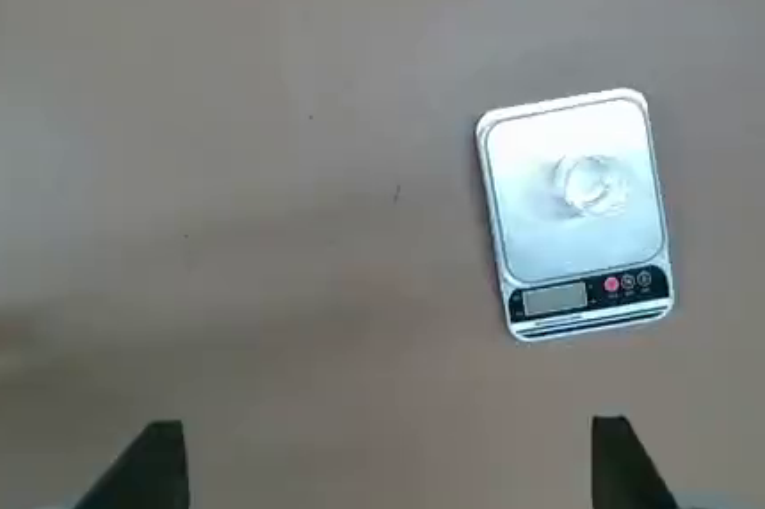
Input: In this picture, the scale seen at (575, 203) is left of the gripper or right? Return JSON.
Output: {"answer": "right"}
Input: Looking at this photo, what's the depth of the scale seen at (575, 203)? In cm, please. Roughly is fine. Return JSON.
Output: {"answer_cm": 57}
